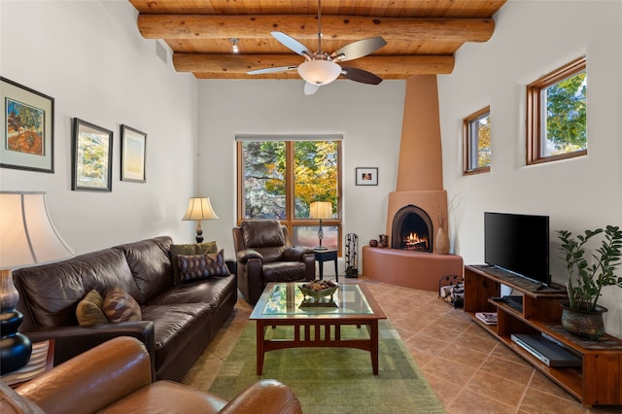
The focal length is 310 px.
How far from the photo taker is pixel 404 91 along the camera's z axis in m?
5.27

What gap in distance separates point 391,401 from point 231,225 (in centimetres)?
394

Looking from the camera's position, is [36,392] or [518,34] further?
[518,34]

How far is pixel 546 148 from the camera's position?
9.49 feet

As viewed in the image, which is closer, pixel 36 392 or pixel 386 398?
pixel 36 392

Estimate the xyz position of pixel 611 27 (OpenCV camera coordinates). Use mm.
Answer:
(2022, -1205, 2115)

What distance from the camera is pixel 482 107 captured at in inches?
148

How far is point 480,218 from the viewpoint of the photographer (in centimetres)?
379

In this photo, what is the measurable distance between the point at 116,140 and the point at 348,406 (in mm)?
3040

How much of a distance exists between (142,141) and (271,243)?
6.81 feet

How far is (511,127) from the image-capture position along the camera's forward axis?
318 centimetres

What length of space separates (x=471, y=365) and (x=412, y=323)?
851mm

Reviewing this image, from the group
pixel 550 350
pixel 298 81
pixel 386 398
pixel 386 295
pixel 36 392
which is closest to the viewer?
pixel 36 392

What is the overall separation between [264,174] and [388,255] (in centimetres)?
249

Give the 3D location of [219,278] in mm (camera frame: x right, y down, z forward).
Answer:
(-962, 748, 3297)

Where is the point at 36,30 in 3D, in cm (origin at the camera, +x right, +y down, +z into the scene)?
(-184, -118, 211)

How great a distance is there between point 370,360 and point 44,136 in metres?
2.83

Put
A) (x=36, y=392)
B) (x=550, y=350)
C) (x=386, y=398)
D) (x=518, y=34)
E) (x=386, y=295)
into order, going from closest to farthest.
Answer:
(x=36, y=392), (x=386, y=398), (x=550, y=350), (x=518, y=34), (x=386, y=295)

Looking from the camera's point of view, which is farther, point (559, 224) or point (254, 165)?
point (254, 165)

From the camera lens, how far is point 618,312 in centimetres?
208

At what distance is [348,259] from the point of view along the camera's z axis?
526cm

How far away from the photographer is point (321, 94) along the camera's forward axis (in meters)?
5.28

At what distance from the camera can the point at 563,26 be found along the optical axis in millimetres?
2516
